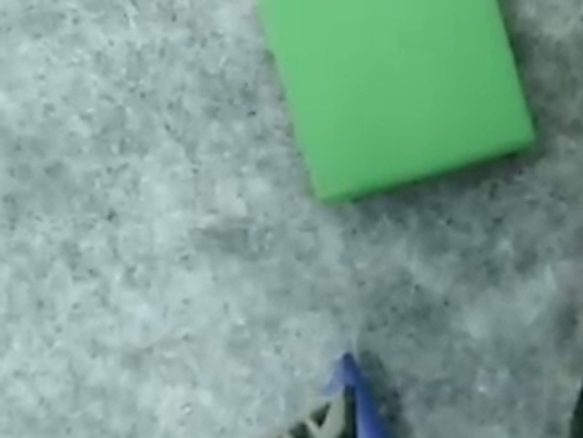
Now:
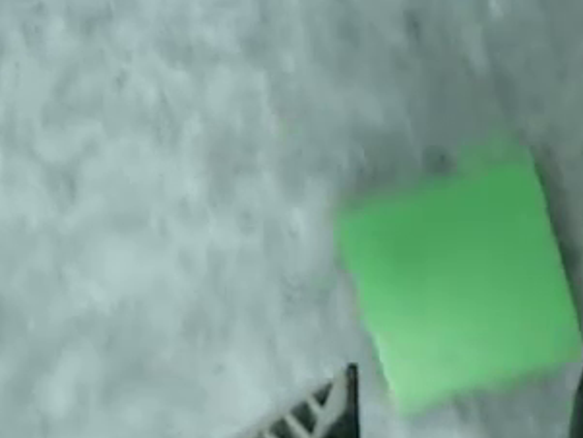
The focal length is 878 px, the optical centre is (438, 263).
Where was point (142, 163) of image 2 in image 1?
out of view
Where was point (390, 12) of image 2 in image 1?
out of view
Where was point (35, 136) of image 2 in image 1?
out of view
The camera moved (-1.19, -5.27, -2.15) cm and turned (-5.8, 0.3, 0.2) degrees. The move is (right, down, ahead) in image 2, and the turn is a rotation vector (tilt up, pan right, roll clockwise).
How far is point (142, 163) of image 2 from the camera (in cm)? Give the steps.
In image 1: out of view, so can't triangulate
Depth by eye: about 17.9 cm
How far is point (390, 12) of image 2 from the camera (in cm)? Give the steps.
In image 1: out of view, so can't triangulate
Depth by eye: about 17.4 cm
